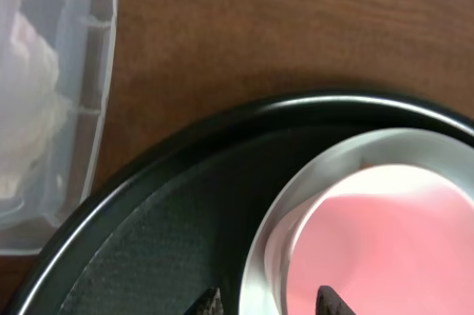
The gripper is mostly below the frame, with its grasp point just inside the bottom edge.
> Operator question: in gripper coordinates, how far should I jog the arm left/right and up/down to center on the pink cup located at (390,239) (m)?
Right by 0.056 m / down by 0.022 m
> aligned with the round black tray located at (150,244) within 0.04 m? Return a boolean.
False
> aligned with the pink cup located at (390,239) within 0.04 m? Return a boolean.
False
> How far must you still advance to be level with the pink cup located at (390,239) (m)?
0.062 m
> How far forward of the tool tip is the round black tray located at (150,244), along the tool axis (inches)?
2.8 in
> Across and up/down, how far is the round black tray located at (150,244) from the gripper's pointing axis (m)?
Left by 0.061 m / down by 0.033 m
